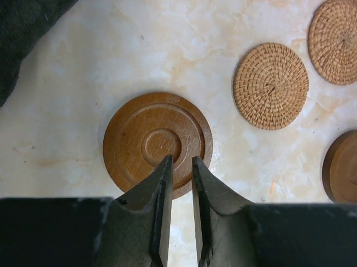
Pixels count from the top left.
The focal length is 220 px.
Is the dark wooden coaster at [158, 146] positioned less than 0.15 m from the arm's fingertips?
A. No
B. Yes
B
